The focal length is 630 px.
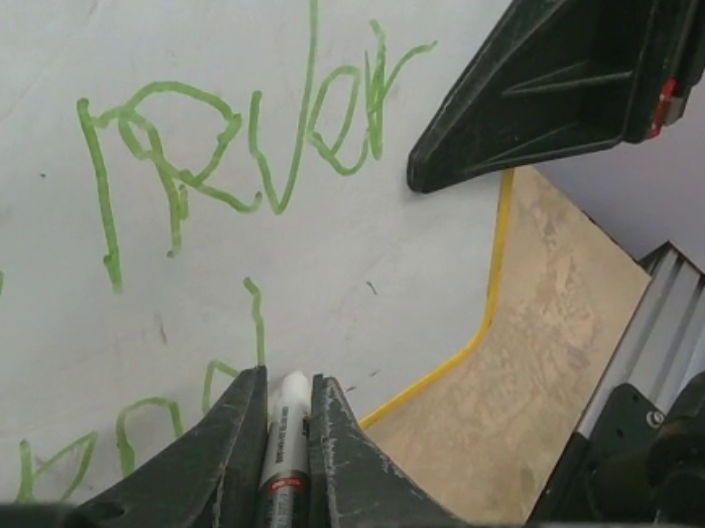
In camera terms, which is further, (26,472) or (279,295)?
(279,295)

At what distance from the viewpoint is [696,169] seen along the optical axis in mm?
588

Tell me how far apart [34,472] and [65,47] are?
10.0 cm

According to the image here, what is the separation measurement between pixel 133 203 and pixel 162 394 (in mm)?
56

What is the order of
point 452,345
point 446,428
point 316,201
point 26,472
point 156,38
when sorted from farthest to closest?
point 446,428 > point 452,345 > point 316,201 > point 26,472 > point 156,38

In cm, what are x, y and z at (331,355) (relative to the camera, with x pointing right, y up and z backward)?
(-0.7, -3.0, -20.6)

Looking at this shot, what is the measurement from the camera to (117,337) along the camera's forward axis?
149 mm

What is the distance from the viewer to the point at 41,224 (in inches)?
4.95

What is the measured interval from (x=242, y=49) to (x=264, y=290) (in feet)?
0.21

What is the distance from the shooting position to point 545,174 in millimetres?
669

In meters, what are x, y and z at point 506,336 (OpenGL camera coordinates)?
(0.123, -0.058, -0.509)

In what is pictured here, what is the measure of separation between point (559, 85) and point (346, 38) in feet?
0.26

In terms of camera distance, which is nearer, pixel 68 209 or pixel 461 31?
pixel 68 209

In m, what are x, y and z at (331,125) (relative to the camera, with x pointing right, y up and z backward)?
(-0.006, 0.036, -0.166)

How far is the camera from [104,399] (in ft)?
0.50

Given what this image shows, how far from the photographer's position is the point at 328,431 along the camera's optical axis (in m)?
0.11

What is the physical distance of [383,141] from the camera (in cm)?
18.1

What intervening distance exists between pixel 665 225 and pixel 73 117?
0.63 metres

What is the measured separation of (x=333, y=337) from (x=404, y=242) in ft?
0.13

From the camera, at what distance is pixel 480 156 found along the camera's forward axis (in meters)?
0.20

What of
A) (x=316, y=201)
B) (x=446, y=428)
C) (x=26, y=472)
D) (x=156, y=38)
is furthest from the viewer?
(x=446, y=428)

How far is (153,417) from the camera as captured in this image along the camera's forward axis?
0.17 m
